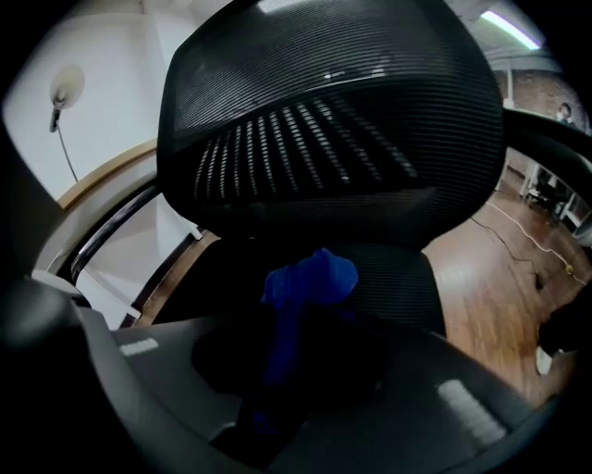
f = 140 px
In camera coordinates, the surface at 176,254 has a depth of 113.8 cm.
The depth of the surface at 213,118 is 14.9 cm.
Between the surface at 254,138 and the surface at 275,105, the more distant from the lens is the surface at 254,138.
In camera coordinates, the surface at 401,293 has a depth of 15.1 cm.
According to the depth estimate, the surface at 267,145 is 15.2 cm from the camera.
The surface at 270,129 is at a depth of 14.0 cm.
